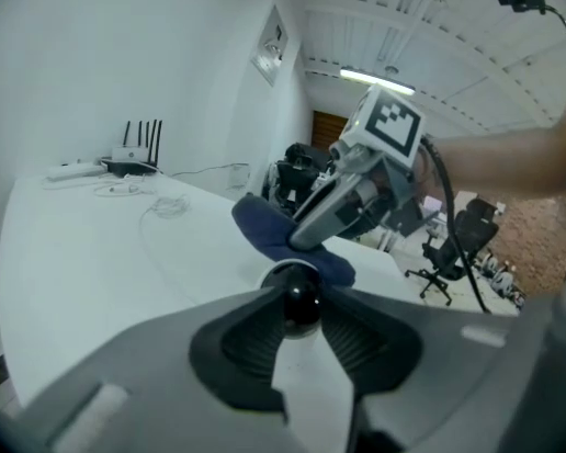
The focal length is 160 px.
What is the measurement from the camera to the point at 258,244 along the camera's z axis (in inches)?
6.74

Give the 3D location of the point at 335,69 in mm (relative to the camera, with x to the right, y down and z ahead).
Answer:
(896, -2792, 2094)

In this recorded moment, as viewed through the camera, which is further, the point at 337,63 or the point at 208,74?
the point at 337,63

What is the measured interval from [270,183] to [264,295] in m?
2.452

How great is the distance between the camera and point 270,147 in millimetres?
1760

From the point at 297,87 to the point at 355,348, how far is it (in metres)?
3.324

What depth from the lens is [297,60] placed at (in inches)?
73.07

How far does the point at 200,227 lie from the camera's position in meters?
0.351

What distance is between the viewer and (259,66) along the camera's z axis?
0.903 meters

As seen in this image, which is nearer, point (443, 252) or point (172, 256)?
point (172, 256)

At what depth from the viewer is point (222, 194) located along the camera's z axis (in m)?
1.222

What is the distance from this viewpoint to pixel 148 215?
1.069 feet

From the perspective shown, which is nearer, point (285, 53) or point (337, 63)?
point (285, 53)

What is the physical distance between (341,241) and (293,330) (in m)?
0.381

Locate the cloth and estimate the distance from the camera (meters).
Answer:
[268, 231], 0.165 meters

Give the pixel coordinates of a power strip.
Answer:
(78, 172)

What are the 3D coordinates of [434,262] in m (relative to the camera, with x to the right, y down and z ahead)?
(1.452, 0.398, 1.235)

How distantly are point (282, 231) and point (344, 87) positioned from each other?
3.769 meters

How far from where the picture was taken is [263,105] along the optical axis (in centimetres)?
124.1
